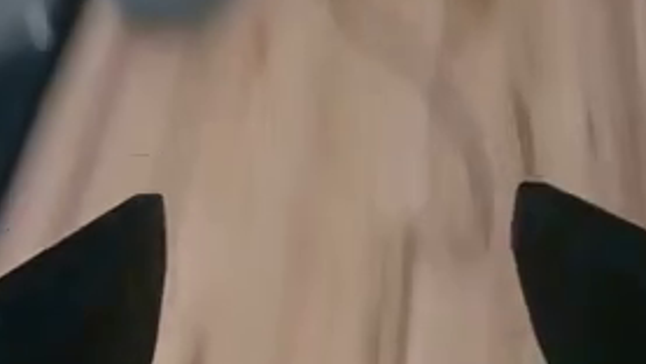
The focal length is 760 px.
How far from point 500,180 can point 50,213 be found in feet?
1.168

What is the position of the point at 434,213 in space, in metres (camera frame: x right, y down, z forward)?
(0.070, 0.019, 0.493)

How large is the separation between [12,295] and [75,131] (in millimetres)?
602

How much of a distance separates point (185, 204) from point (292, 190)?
86 millimetres

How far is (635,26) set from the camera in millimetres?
504

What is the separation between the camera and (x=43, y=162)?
2.101 feet

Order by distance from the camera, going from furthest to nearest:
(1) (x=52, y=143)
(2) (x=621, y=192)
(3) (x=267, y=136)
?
1. (1) (x=52, y=143)
2. (3) (x=267, y=136)
3. (2) (x=621, y=192)

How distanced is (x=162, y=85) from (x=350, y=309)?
0.879 ft

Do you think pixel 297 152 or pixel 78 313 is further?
pixel 297 152

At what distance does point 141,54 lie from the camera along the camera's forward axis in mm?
658

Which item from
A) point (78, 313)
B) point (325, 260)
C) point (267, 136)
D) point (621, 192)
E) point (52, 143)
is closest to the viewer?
point (78, 313)

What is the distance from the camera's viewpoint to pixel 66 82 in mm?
677

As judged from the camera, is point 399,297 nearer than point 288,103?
Yes

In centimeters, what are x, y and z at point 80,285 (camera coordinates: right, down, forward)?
(-2.4, 1.0, 7.4)

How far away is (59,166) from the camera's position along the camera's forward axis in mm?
630

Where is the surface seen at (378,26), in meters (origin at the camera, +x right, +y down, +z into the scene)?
(0.042, -0.120, 0.580)

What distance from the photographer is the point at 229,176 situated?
1.850ft

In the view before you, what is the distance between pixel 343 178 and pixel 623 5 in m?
0.223

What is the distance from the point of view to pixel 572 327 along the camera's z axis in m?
0.094

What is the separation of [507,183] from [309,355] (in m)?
0.163

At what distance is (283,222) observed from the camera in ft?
1.736

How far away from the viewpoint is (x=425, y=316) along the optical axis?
465mm

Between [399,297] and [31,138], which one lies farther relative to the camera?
[31,138]
